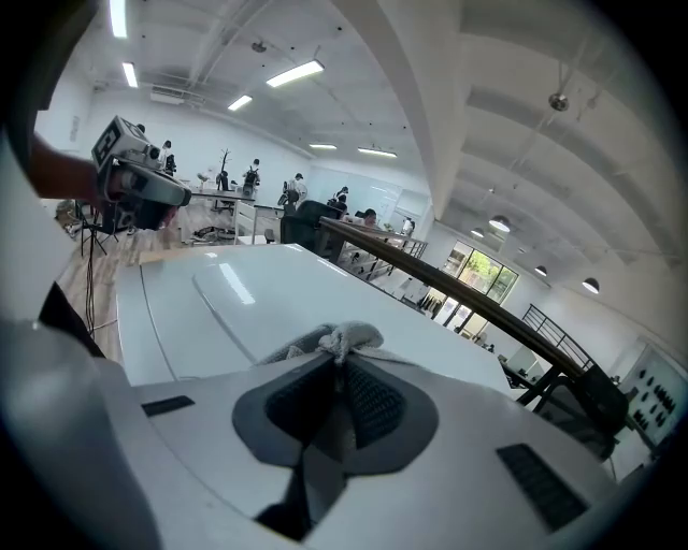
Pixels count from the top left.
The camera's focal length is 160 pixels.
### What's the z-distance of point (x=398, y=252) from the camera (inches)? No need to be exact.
33 in.

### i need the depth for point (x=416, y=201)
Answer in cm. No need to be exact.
468 cm.

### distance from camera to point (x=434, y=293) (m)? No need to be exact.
7.20 m.

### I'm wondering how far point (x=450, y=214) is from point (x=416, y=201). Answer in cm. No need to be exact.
218 cm.

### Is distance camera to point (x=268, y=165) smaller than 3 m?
No.

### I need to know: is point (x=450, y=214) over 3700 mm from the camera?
Yes.

